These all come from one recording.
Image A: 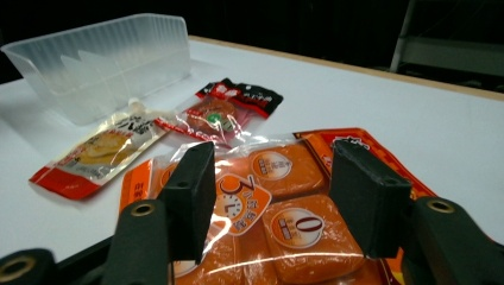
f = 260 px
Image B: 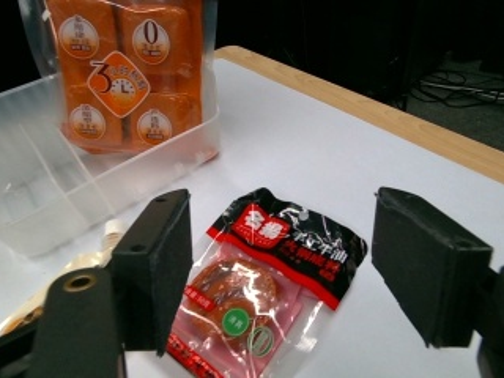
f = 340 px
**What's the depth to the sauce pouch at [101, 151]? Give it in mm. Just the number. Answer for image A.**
279

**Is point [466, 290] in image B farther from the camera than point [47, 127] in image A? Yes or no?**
no

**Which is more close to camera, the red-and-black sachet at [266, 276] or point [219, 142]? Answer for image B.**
red-and-black sachet at [266, 276]

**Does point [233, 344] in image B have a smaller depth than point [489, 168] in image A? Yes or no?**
yes

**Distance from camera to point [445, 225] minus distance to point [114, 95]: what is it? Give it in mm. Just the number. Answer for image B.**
-258

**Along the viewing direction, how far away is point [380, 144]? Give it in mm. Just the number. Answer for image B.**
360

